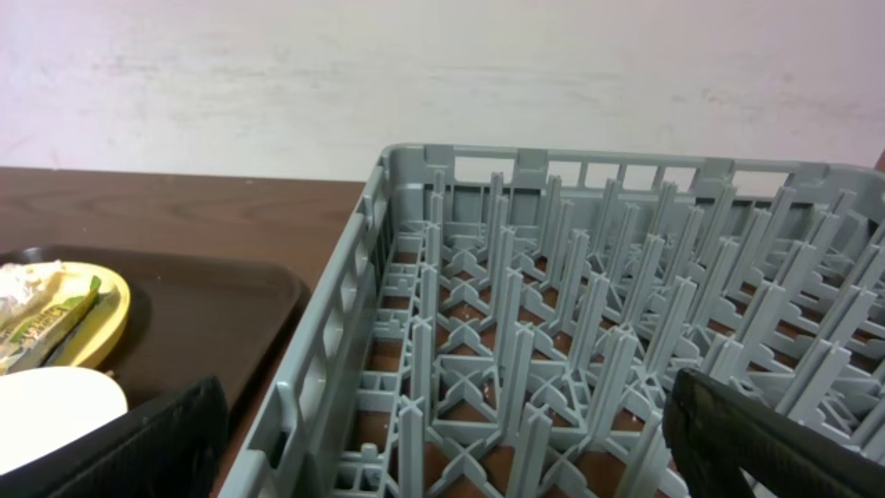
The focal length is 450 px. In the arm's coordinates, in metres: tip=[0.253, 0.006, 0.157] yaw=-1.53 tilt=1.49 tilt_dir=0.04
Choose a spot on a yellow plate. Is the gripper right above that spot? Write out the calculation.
Yellow plate: at (90, 345)
Spot straight below the gripper: below the image
Offset right in the image ≈ -0.248 m
Offset up in the image ≈ 0.174 m
Image right, in the arm's axes = (cos(yaw), sin(yaw)) = (cos(-1.53), sin(-1.53)) = (0.041, -0.999)
Image up, in the arm's axes = (-sin(yaw), cos(yaw)) = (0.999, 0.041)
Move = offset right × image right + offset up × image up = -0.248 × (0.041, -0.999) + 0.174 × (0.999, 0.041) = (0.164, 0.255) m
Goal = tip + move = (0.253, 0.006) + (0.164, 0.255) = (0.417, 0.261) m
Length of the move = √(0.164² + 0.255²) = 0.303 m
Lined up (within 0.02 m)? 0.303 ≥ 0.02, so no
